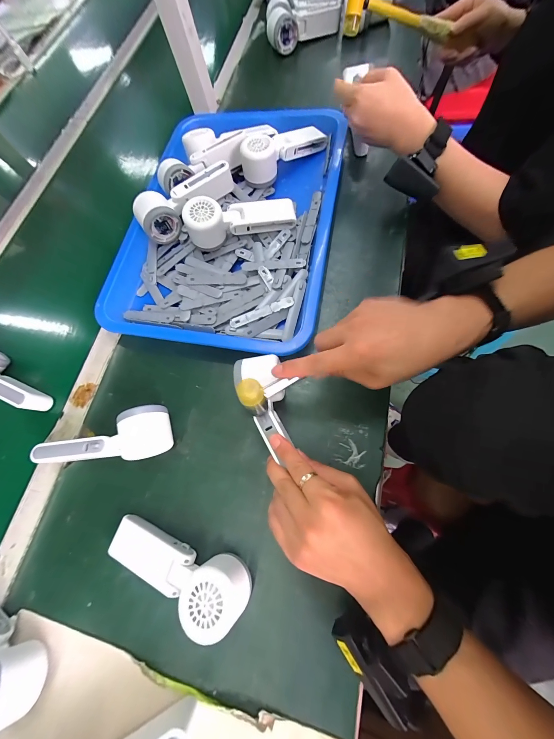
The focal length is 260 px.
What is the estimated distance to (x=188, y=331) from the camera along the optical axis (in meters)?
0.355

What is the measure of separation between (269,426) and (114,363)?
0.270 metres

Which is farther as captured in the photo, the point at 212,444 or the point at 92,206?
the point at 92,206

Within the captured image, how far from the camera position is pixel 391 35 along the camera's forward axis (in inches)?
22.81

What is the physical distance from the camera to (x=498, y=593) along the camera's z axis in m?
0.371

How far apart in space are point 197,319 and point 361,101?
1.180 ft

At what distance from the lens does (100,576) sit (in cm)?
30.9

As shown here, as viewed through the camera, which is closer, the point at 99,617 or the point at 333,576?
the point at 333,576

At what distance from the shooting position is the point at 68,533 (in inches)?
12.84

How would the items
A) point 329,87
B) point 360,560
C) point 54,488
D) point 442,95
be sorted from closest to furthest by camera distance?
1. point 360,560
2. point 54,488
3. point 329,87
4. point 442,95

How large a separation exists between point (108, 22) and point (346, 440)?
72.33 inches

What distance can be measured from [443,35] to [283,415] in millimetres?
689

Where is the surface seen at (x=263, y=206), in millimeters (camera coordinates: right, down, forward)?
(-21, -248, 395)

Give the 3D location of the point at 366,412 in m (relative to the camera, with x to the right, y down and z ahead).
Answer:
(0.114, 0.055, 0.330)

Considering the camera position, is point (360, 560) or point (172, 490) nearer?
point (360, 560)

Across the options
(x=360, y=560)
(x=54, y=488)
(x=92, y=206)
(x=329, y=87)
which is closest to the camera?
(x=360, y=560)

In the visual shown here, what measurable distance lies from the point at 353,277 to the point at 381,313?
0.575ft

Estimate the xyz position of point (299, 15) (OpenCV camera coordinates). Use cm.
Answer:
(5.1, -80.8, 59.4)

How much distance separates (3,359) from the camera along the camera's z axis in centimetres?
41.4

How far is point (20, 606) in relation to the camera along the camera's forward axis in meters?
0.307

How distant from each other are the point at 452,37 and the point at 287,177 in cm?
35.9

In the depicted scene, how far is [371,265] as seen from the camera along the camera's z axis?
39.9cm

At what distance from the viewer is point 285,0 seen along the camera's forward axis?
0.618 m
